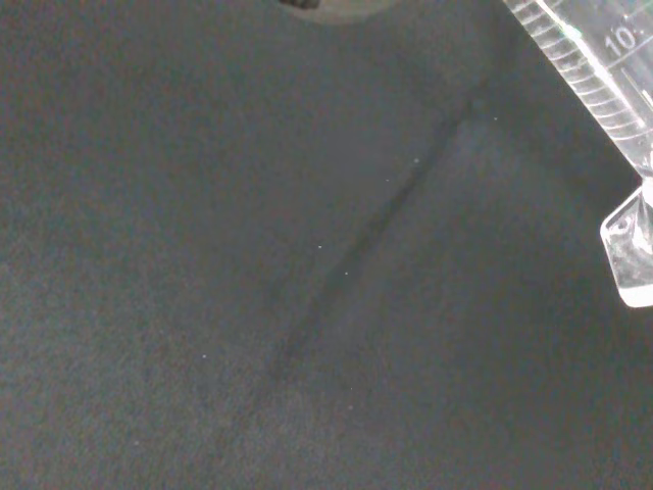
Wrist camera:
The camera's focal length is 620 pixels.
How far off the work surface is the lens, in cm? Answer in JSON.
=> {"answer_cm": 25.9}
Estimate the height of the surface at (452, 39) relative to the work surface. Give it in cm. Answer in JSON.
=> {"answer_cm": 0.0}
